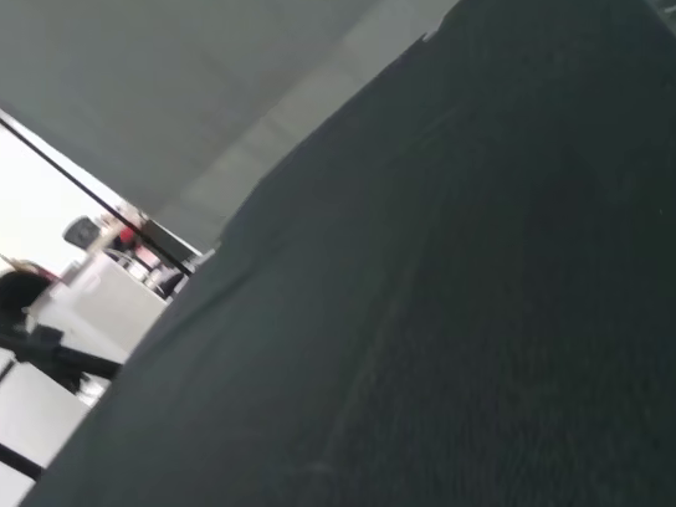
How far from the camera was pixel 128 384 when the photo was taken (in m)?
0.672

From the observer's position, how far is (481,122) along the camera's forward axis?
0.405m

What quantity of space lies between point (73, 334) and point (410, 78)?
225.0 cm

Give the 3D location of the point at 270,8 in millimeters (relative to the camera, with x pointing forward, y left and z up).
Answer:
(1803, 161, 586)

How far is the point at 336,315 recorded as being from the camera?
36.7 centimetres

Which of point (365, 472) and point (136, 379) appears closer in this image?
point (365, 472)

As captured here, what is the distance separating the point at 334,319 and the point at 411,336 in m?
0.087

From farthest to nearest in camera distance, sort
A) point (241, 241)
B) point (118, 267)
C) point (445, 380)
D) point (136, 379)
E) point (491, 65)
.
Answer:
point (118, 267)
point (241, 241)
point (136, 379)
point (491, 65)
point (445, 380)

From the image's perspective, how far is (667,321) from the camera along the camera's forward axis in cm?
18.0

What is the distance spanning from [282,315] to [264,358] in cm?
3.8

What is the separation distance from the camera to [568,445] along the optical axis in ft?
0.580

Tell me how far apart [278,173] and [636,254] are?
0.694 meters

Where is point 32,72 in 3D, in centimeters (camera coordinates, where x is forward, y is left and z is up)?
(213.2, 85.0, 50.6)

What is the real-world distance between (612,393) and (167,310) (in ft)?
2.211

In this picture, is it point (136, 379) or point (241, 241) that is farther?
point (241, 241)

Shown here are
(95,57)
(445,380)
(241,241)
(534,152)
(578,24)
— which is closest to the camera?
(445,380)

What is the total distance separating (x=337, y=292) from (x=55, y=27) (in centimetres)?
187.3

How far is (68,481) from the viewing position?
57.2 centimetres

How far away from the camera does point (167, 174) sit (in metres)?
2.316

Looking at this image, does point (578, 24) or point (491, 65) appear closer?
point (578, 24)

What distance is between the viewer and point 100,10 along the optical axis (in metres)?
1.920

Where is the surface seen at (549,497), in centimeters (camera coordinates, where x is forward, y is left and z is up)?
(17.0, -4.7, -5.4)

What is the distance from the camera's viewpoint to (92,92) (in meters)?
2.137
